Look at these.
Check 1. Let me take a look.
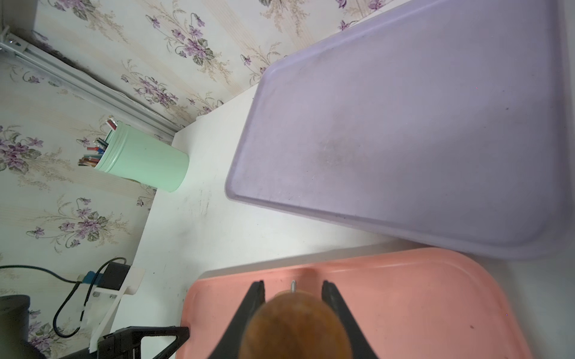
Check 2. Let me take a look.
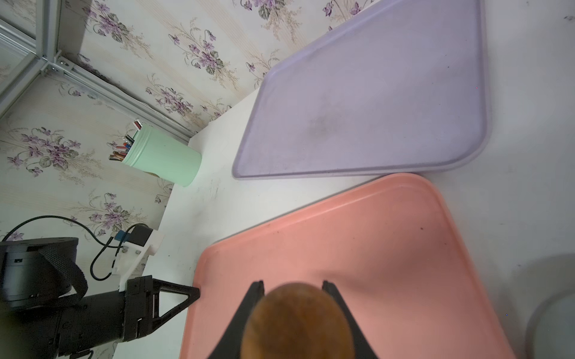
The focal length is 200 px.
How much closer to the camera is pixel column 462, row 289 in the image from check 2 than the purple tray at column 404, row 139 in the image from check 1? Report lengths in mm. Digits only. 65
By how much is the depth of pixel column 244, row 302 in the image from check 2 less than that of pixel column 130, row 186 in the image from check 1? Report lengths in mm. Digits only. 512
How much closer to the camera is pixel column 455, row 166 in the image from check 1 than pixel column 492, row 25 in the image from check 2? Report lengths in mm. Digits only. 27
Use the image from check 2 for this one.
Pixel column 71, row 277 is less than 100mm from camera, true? No.
